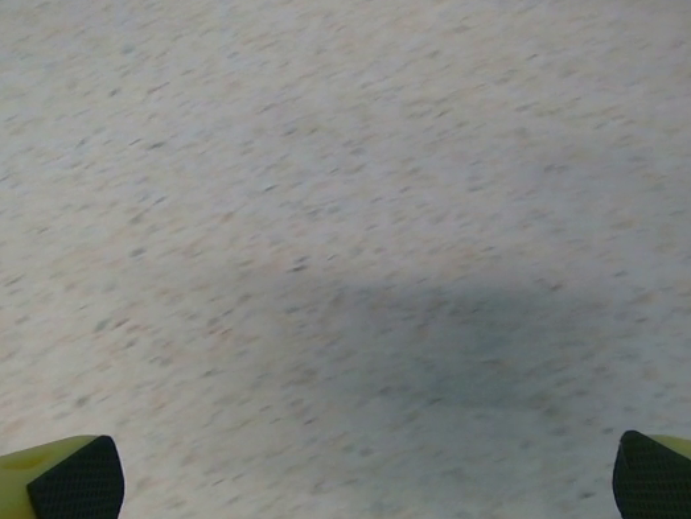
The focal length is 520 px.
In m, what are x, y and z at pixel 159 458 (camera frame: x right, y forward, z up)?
(-0.070, 0.194, -0.075)

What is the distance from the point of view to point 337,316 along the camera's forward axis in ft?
0.717

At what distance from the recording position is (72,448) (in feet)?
0.274

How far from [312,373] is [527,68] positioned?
0.198 meters

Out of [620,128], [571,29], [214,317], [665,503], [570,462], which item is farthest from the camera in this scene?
[571,29]

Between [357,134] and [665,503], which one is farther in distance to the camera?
[357,134]

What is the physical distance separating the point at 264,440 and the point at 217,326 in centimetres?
5.2

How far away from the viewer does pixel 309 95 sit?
0.903ft

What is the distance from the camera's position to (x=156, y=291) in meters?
0.226

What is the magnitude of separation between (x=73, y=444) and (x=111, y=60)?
263 millimetres

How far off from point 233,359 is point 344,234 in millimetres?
74

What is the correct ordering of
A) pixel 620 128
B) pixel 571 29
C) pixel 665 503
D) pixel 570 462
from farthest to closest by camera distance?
pixel 571 29 → pixel 620 128 → pixel 570 462 → pixel 665 503

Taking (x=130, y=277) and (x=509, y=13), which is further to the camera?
(x=509, y=13)

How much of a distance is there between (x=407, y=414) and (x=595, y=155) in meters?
0.157

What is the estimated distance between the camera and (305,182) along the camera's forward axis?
0.250 metres

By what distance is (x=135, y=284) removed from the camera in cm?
22.8

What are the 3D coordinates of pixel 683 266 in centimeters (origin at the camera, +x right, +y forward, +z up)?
(15.1, 22.5, -0.3)

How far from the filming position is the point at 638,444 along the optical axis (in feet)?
0.277

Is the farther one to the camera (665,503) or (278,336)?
(278,336)

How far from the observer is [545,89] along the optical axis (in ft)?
0.883

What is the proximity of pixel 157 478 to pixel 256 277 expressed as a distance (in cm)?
8.8

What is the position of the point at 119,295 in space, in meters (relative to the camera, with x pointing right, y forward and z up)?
(-0.098, 0.226, -0.016)

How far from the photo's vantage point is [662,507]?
78 millimetres
